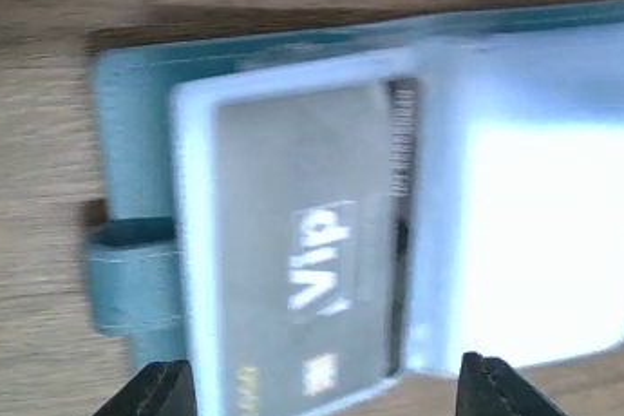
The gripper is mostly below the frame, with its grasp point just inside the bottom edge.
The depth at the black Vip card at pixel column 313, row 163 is 15.8 cm.
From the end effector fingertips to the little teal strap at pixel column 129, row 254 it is 7.2 cm.
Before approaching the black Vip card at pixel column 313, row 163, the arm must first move 0.3 cm to the left and 0.1 cm up.
